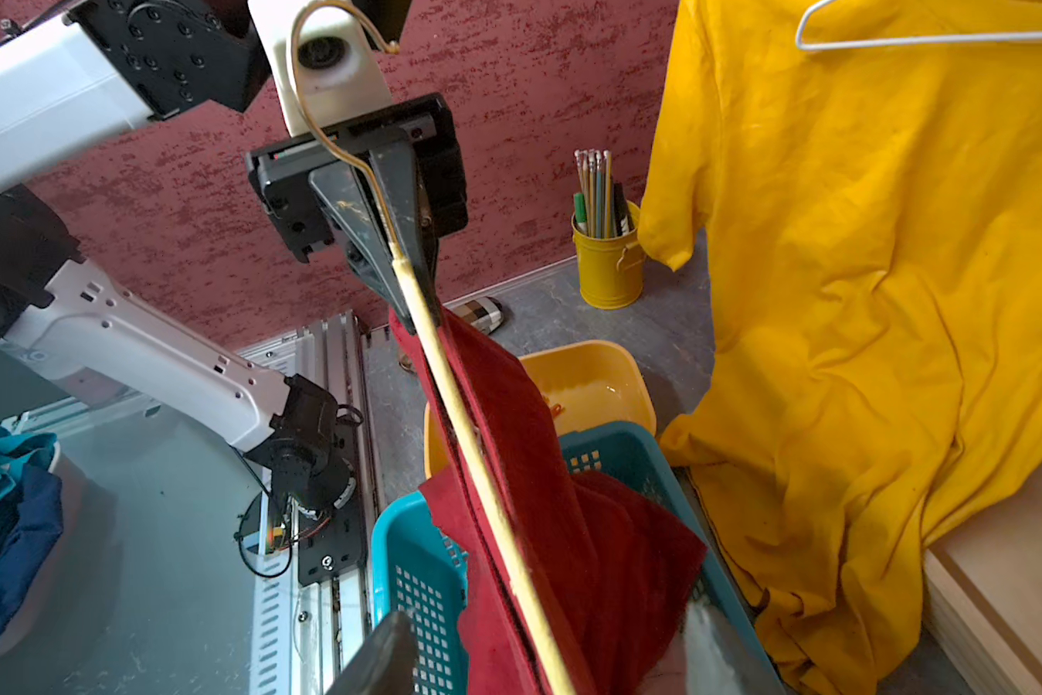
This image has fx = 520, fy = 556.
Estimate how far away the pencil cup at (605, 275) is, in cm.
74.6
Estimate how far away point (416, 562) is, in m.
0.479
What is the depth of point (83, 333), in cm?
40.4
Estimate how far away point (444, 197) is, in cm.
29.1
